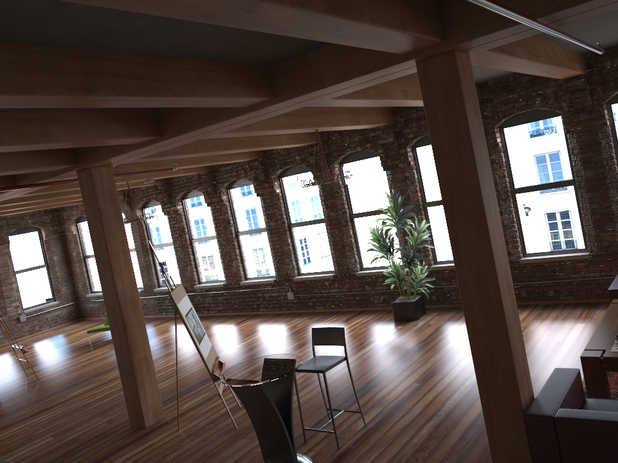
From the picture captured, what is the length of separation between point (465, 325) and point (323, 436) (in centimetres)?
343

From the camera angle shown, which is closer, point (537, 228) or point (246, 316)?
point (537, 228)

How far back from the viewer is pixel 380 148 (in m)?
9.58

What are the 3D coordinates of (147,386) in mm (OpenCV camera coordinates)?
(-1896, 1813, 6763)

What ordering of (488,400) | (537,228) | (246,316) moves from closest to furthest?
(488,400) < (537,228) < (246,316)

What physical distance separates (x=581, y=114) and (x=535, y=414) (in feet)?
17.3

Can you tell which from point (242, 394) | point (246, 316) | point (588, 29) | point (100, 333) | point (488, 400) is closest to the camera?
point (488, 400)

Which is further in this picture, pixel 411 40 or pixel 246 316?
pixel 246 316

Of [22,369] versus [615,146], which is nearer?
[615,146]

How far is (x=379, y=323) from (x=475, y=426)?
413 centimetres

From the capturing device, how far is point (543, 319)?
7744 millimetres

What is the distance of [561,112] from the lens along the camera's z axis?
25.7ft

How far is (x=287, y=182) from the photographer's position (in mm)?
11161

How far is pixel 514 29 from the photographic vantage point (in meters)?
3.52

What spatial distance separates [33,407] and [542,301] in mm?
7659

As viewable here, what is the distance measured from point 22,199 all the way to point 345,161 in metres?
5.86

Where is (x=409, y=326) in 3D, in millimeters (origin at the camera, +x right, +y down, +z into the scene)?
(1526, 1440, 8744)

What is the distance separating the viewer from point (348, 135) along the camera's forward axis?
9.88 m

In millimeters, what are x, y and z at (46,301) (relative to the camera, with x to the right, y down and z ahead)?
(-7109, 1903, 15498)

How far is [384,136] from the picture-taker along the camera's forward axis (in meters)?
9.29

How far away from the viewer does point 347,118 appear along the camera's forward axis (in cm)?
818

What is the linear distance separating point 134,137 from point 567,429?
13.7 ft

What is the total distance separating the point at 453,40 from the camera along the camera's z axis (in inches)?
144
